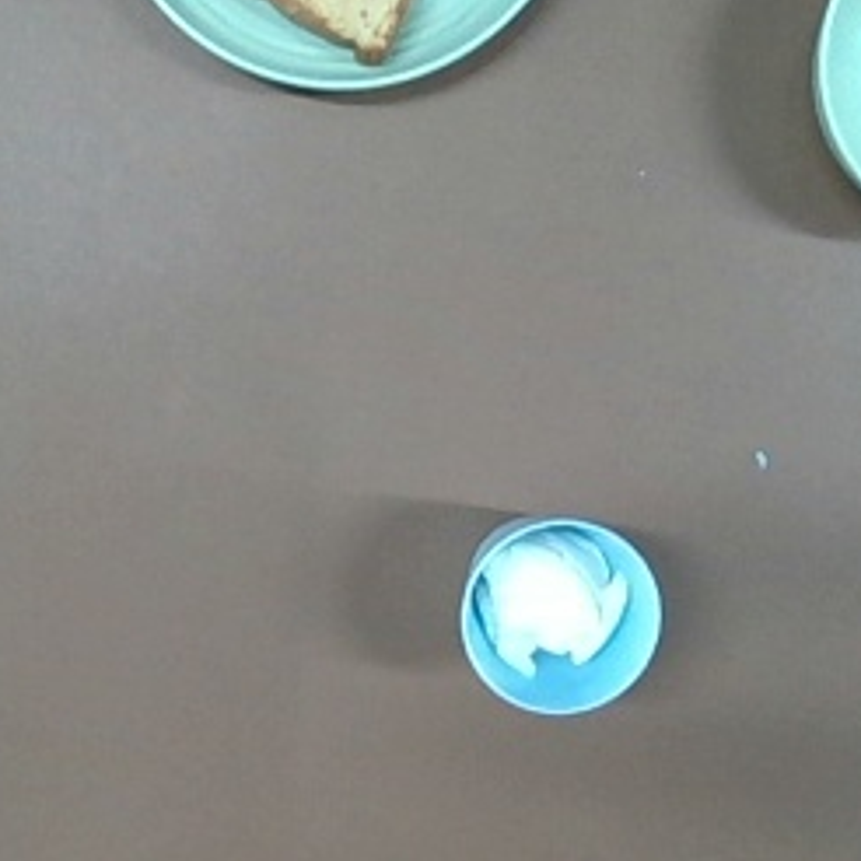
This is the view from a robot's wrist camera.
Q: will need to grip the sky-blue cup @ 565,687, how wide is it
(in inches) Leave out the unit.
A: 3.3
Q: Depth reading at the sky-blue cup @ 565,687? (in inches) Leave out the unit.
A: 22.8
